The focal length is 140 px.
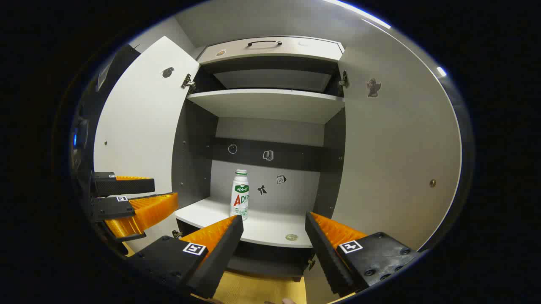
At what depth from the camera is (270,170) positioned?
548mm

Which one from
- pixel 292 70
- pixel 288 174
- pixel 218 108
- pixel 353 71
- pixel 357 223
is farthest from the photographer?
pixel 288 174

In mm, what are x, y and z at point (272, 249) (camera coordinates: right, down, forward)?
(5, 479, 465)

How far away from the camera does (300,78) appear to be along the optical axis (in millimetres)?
430

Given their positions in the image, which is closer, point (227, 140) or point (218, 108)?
point (218, 108)

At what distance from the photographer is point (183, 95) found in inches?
12.47

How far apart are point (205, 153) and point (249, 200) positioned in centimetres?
30.2

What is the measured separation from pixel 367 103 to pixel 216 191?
0.653 m

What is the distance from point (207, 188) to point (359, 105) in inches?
25.29

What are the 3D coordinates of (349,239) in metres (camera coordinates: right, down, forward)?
(0.062, 0.075, 0.073)

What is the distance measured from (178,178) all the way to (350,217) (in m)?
0.485

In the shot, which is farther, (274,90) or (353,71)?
(274,90)

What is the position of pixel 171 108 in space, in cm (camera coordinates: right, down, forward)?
(-28.7, -15.2, 28.3)

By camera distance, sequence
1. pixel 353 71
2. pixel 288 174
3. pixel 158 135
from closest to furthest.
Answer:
pixel 353 71
pixel 158 135
pixel 288 174

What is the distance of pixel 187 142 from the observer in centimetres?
40.2

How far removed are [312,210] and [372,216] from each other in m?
0.433

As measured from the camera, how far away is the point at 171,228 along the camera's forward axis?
0.282 m

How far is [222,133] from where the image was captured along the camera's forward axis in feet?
1.884

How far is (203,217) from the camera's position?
0.356 meters

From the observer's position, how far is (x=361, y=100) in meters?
0.192

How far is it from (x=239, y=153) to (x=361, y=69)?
0.536 m

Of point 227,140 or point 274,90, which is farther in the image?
point 227,140

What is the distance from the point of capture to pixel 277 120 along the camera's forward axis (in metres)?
0.551
